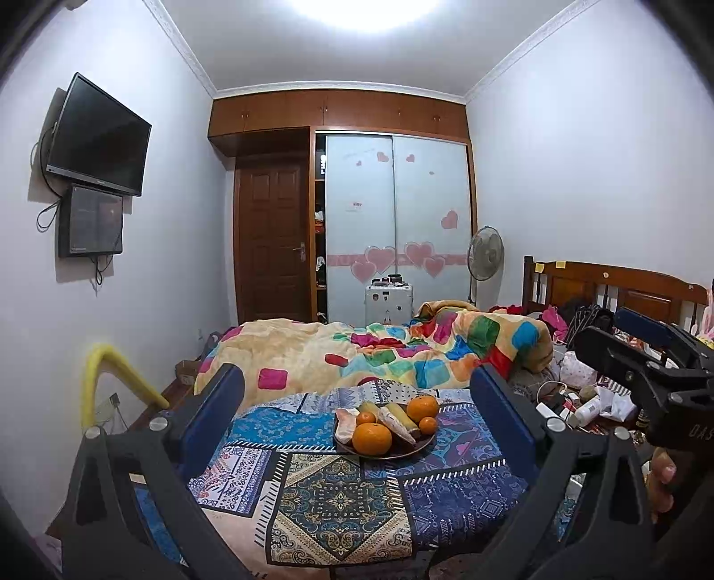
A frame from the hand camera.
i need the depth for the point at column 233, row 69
About 1.639 m

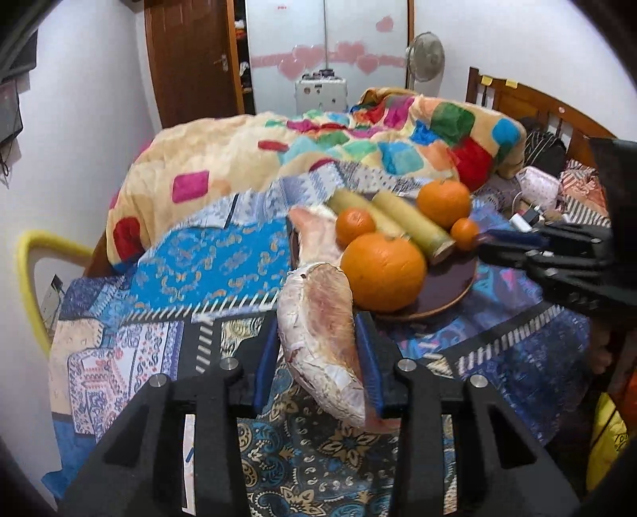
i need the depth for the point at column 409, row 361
About 0.076 m

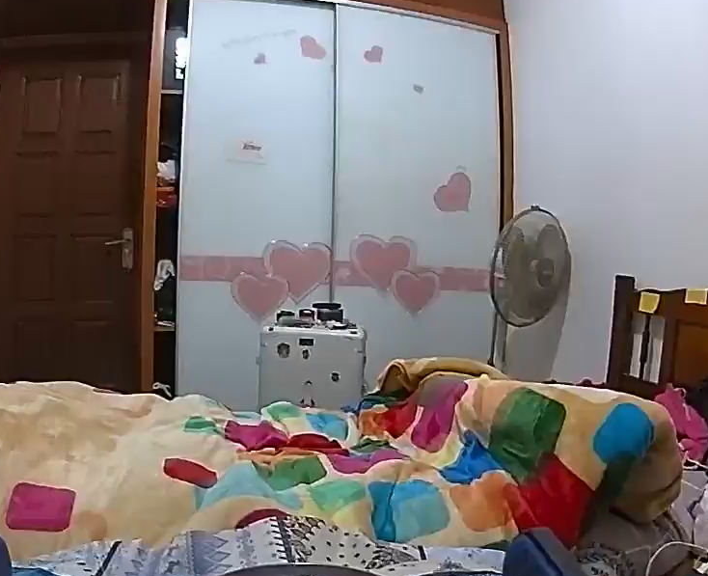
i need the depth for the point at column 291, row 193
About 2.351 m

